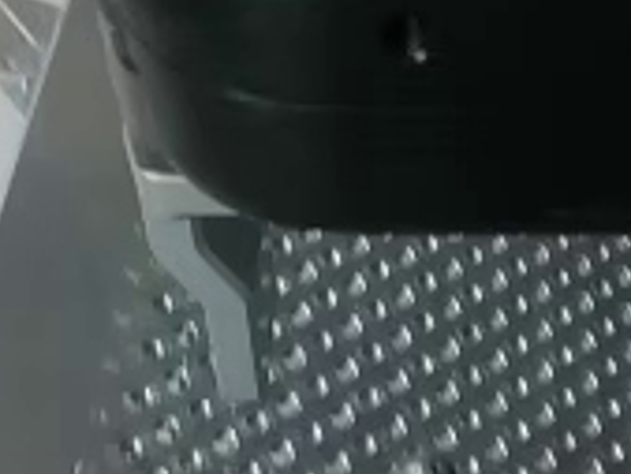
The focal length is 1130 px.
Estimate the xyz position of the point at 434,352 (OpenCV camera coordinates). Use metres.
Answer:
(0.046, 0.045, 0.432)

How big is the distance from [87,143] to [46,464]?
0.444ft

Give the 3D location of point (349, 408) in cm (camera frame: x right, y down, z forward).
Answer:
(1.2, 6.2, 40.8)

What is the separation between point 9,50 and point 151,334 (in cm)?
16.4

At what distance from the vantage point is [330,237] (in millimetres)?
452

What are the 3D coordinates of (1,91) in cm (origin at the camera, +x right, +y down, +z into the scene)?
(-12.5, -5.8, 47.1)

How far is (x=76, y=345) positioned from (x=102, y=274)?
3.1cm

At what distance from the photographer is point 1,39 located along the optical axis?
49.9 centimetres

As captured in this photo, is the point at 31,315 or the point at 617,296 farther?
the point at 617,296

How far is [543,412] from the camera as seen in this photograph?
43.2 cm

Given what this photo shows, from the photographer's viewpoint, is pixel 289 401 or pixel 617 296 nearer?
pixel 289 401

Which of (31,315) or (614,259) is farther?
(614,259)

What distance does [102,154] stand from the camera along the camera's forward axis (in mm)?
444

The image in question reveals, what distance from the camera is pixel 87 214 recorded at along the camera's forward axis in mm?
426

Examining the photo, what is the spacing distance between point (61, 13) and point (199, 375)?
0.191 meters

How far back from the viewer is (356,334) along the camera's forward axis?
0.430 metres

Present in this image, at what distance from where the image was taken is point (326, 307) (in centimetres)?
43.1

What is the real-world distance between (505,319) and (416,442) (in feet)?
0.243

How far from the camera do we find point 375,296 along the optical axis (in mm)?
440

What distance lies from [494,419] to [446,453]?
0.027 metres

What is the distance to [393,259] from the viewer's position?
454 mm
